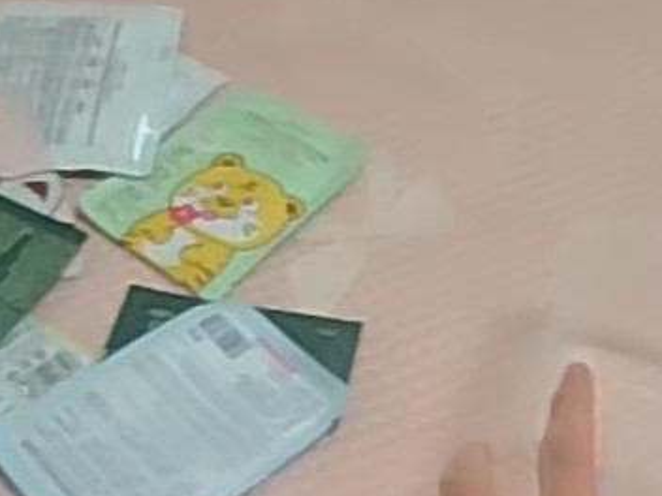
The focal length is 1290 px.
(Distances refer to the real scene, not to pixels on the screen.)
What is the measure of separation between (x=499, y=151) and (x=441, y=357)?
0.17 m

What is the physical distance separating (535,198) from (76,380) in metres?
0.29

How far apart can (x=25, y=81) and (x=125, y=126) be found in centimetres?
7.5

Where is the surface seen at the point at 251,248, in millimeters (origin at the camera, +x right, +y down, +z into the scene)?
(-45, 1, 722)

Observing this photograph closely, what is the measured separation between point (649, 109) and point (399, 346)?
255mm

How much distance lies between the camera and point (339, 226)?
744 millimetres

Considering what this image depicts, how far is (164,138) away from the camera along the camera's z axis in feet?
2.55

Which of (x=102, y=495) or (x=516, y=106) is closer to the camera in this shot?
(x=102, y=495)

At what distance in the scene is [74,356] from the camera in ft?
2.20

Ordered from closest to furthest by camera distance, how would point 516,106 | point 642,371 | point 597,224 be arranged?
point 642,371 < point 597,224 < point 516,106

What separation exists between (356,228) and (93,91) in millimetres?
190

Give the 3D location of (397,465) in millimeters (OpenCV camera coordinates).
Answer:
(32, 105, 626)

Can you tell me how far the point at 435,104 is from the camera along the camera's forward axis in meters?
0.83

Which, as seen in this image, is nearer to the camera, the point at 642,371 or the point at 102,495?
the point at 102,495

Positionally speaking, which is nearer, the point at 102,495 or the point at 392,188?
the point at 102,495

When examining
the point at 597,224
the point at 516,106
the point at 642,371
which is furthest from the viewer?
the point at 516,106

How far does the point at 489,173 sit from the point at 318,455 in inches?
9.02

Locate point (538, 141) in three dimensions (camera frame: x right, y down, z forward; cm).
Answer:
(12.8, -6.5, 79.5)

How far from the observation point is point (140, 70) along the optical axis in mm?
810

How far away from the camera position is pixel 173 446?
626 millimetres

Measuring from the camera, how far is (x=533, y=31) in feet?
2.90

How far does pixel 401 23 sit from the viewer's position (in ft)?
2.92

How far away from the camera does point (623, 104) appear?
822 millimetres
